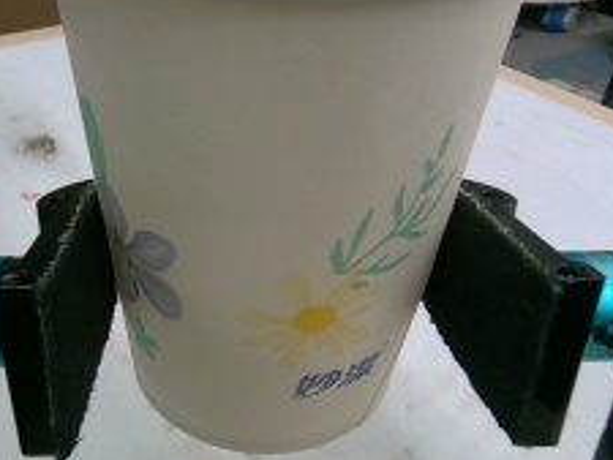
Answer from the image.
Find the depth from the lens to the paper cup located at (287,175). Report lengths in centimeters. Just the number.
6.6
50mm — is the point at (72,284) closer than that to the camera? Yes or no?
No
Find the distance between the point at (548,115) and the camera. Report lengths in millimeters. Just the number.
433
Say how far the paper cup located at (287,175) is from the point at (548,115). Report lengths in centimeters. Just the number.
40.9
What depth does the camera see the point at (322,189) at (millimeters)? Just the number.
68
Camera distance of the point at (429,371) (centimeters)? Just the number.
23.3
